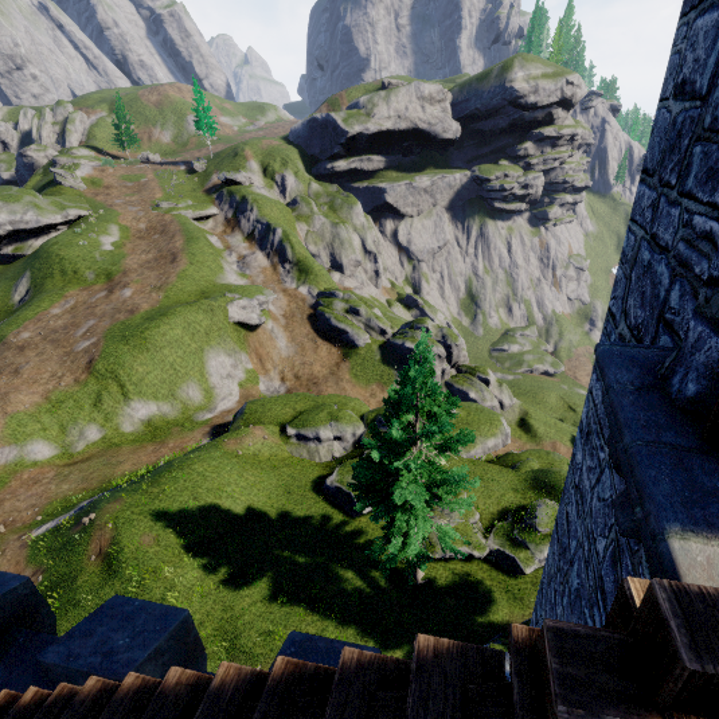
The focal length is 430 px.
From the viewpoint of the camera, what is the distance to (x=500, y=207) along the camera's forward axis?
240 ft

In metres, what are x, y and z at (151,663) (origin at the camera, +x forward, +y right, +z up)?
(5.83, -2.80, -4.10)

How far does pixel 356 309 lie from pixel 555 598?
1554 inches

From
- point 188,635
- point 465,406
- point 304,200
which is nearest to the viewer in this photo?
point 188,635

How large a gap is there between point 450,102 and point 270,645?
80.4m

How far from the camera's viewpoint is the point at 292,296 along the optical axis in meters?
47.5

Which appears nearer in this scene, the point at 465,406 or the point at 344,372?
the point at 465,406

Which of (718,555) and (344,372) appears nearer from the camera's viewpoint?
(718,555)

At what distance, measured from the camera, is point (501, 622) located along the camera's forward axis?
18.6 metres

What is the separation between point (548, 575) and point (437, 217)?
236ft

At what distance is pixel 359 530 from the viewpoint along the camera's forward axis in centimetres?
2286

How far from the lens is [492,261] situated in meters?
75.3

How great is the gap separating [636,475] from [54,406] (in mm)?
37412

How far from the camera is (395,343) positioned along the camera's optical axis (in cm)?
4172

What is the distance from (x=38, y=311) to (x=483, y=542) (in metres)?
41.5

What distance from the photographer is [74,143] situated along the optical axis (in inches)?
2931

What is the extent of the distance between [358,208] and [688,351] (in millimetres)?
65868

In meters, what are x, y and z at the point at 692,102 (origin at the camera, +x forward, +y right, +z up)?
(3.17, 2.50, 1.92)

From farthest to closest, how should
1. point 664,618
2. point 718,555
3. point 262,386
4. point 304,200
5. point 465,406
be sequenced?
point 304,200 → point 262,386 → point 465,406 → point 718,555 → point 664,618

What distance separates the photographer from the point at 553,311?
75.6m

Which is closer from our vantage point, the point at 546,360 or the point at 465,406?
the point at 465,406

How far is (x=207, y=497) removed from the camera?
2258cm

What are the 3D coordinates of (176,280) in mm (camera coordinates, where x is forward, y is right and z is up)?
(42349, -17579, 7669)
